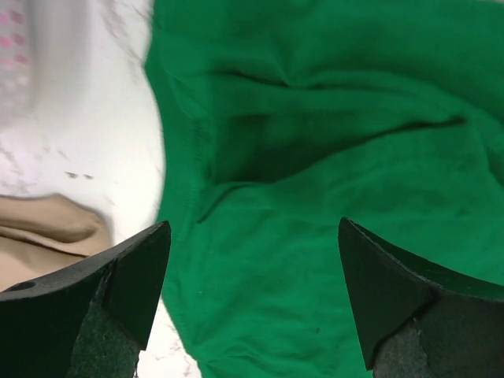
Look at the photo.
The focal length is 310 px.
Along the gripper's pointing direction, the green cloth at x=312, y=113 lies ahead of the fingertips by 6.2 cm.
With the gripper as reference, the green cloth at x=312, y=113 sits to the right.
